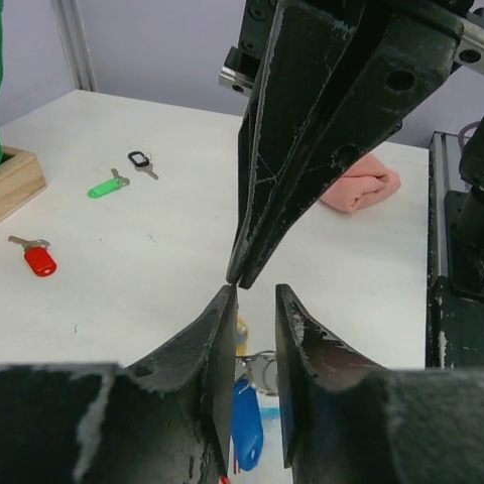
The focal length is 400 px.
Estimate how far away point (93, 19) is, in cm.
76.5
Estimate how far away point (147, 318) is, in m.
0.37
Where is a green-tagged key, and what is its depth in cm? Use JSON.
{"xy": [117, 182], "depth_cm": 53.8}
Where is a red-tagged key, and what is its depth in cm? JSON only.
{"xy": [38, 259], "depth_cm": 41.4}
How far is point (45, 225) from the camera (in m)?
0.47
